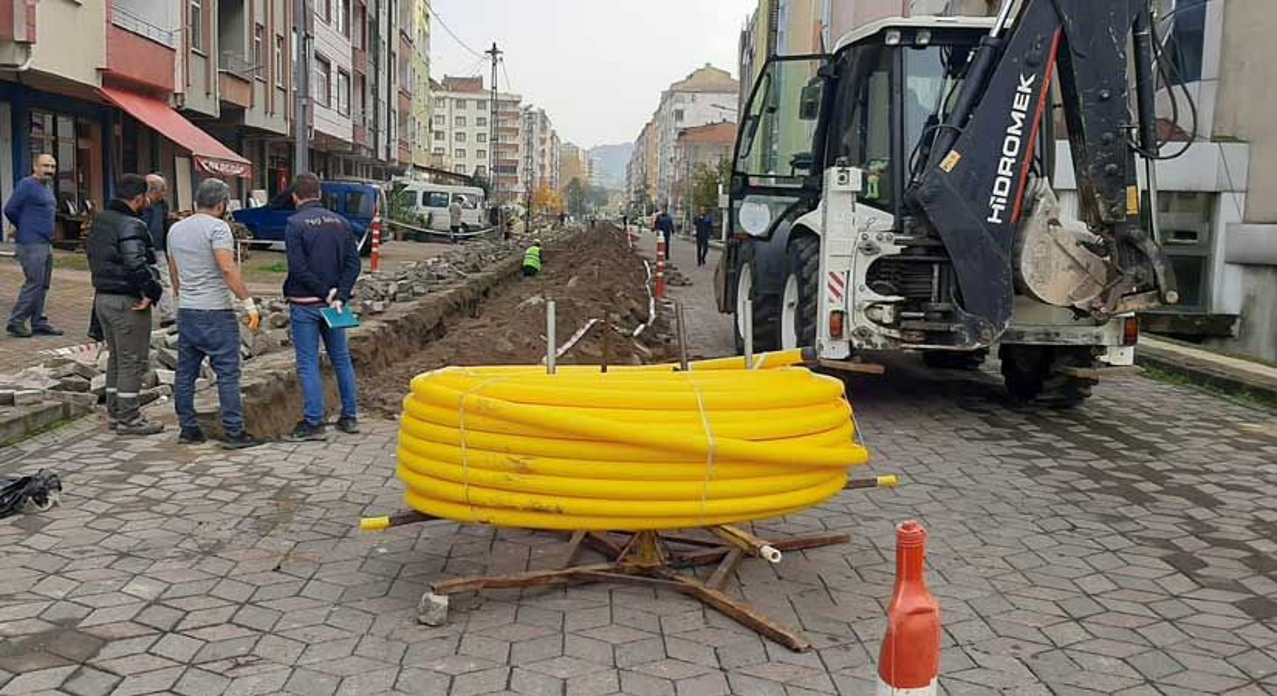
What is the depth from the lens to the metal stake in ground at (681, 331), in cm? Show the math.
Edges: (676, 299), (686, 371)
True span parallel to the image plane ≈ 34.2 cm
Apparent span = √((686 - 676)² + (371 - 299)²) = 73 px
Focal length ≈ 1110 px
Distance from the camera = focal length × true span / apparent span = 1110 × 34.2 / 73 = 520.0 cm
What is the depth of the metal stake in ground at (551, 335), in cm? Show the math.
Edges: (550, 297), (550, 374)
True span parallel to the image plane ≈ 33.0 cm
Apparent span = 374 - 297 = 77 px
Distance from the camera = focal length × true span / apparent span = 1110 × 33.0 / 77 = 475.7 cm
